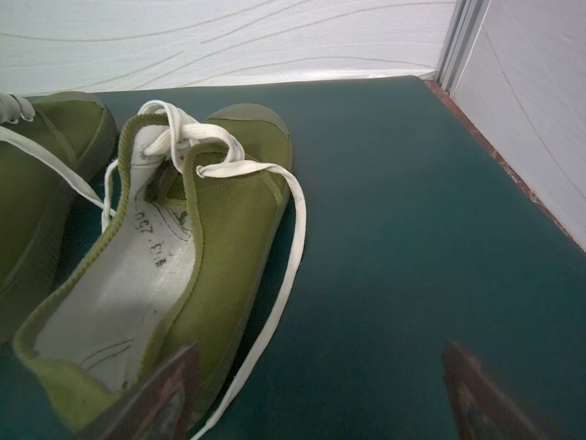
- Checking: how far is the point at column 30, row 58 from my camera right now? Reply in plain English.
- Approximately 37.7 cm.
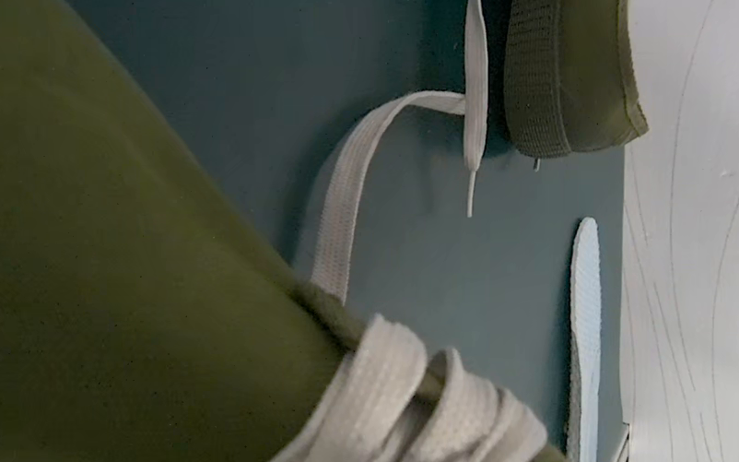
- Checking: how far is the point at column 646, row 251 from my camera right now? Reply in plain English.
- Approximately 65.5 cm.
